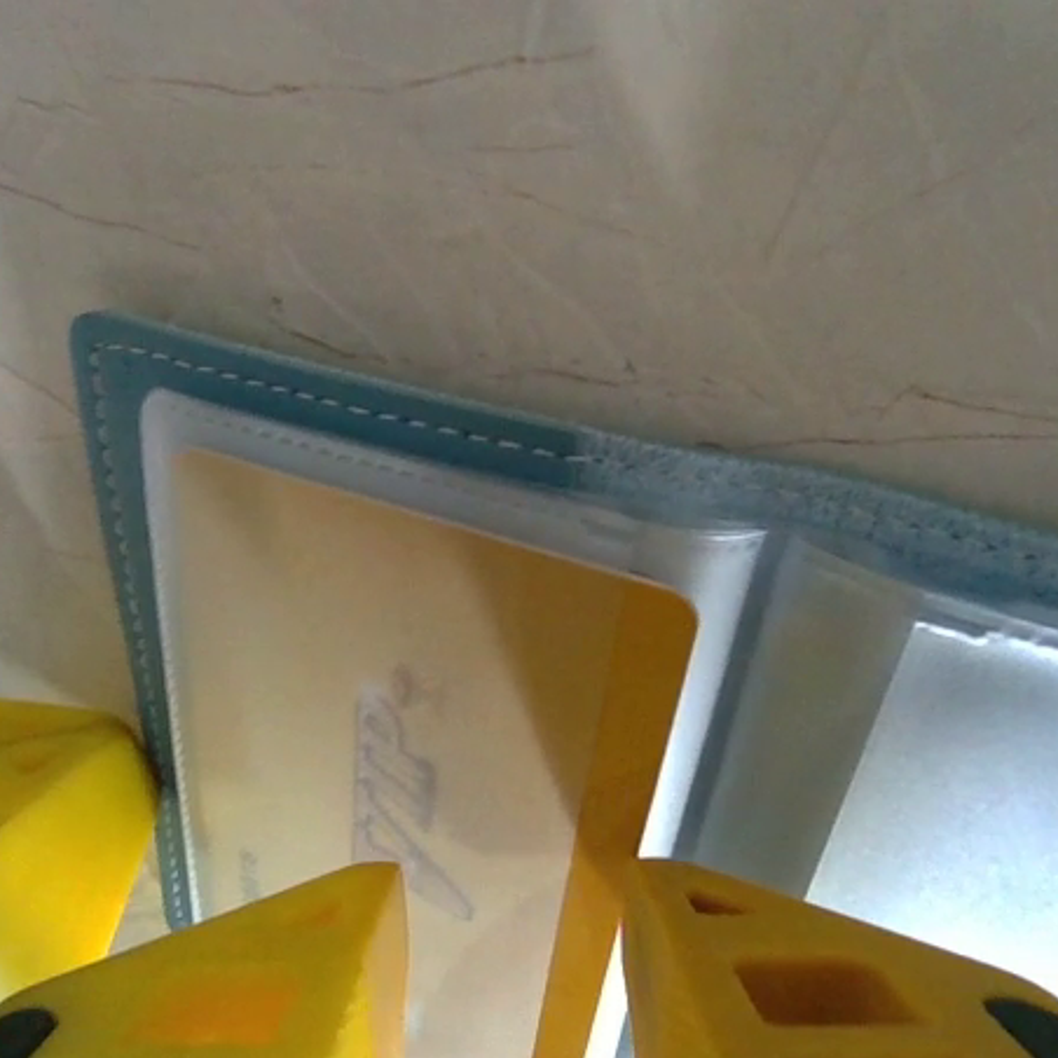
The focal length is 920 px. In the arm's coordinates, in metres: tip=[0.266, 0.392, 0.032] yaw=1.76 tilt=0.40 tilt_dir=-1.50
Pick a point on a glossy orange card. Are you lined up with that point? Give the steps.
Glossy orange card: pixel (415, 679)
Spot straight below the gripper: (537, 865)
Error right in the image ≈ -0.013 m
Error up in the image ≈ 0.021 m
Image right, in the arm's axes = (cos(yaw), sin(yaw)) = (cos(1.76), sin(1.76)) = (-0.188, 0.982)
Image up, in the arm's axes = (-sin(yaw), cos(yaw)) = (-0.982, -0.188)
Move = error right × image right + error up × image up = -0.013 × (-0.188, 0.982) + 0.021 × (-0.982, -0.188) = (-0.018, -0.017) m
Goal = tip + move = (0.266, 0.392) + (-0.018, -0.017) = (0.248, 0.375) m
Length of the move = √((-0.018)² + (-0.017)²) = 0.025 m
Lined up (within 0.02 m)? 0.025 ≥ 0.02, so no
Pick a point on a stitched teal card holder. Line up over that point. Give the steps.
Stitched teal card holder: pixel (115, 492)
Spot straight below the gripper: (537, 865)
Error right in the image ≈ -0.057 m
Error up in the image ≈ 0.034 m
Image right, in the arm's axes = (cos(yaw), sin(yaw)) = (cos(1.76), sin(1.76)) = (-0.188, 0.982)
Image up, in the arm's axes = (-sin(yaw), cos(yaw)) = (-0.982, -0.188)
Move = error right × image right + error up × image up = -0.057 × (-0.188, 0.982) + 0.034 × (-0.982, -0.188) = (-0.023, -0.062) m
Goal = tip + move = (0.266, 0.392) + (-0.023, -0.062) = (0.243, 0.330) m
Length of the move = √((-0.023)² + (-0.062)²) = 0.066 m
Lined up already (within 0.02 m)? 0.066 ≥ 0.02, so no
